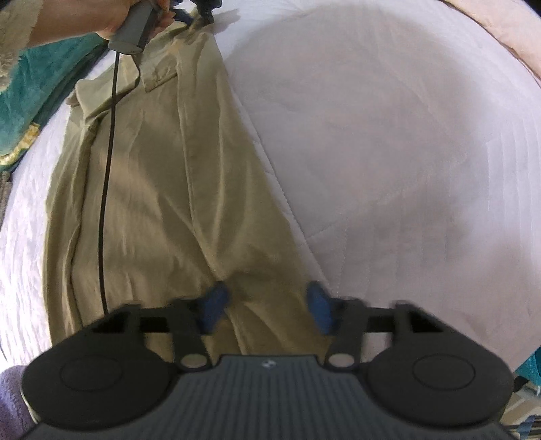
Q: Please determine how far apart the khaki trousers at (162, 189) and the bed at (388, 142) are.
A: 17.2 cm
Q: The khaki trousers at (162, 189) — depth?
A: 18.8 cm
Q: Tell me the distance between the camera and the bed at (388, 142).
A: 14.6 cm
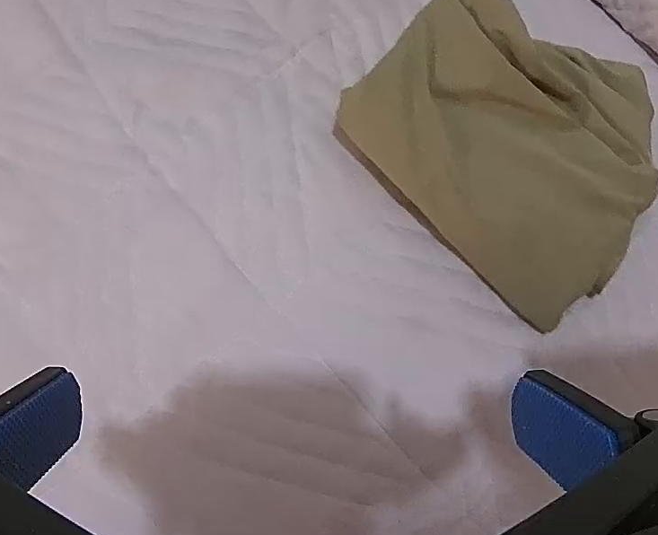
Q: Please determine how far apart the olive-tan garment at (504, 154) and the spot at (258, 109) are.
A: 16.7 cm
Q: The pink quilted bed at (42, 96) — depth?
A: 44.9 cm
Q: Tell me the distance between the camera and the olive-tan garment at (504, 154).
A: 40.2 cm
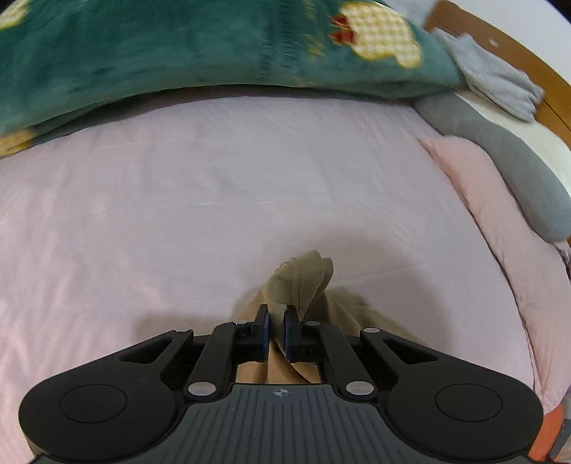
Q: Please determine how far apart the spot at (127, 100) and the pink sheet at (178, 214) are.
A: 29.5 cm
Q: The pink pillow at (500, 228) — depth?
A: 42.2 cm
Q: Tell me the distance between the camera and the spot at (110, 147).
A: 31.4 cm
